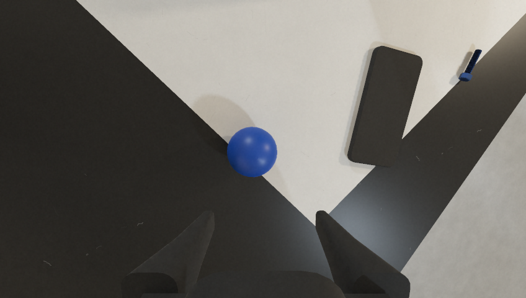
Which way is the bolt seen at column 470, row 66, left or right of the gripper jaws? With the gripper as reference, the bolt seen at column 470, row 66 sits to the right.
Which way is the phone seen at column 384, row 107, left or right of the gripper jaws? With the gripper as reference, the phone seen at column 384, row 107 sits to the right.
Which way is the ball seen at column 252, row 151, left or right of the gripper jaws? With the gripper as reference, the ball seen at column 252, row 151 sits to the left.
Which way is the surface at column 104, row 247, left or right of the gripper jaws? With the gripper as reference, the surface at column 104, row 247 sits to the left.
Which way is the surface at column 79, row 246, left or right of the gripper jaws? With the gripper as reference, the surface at column 79, row 246 sits to the left.
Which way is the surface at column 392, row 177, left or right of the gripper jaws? With the gripper as reference, the surface at column 392, row 177 sits to the right.
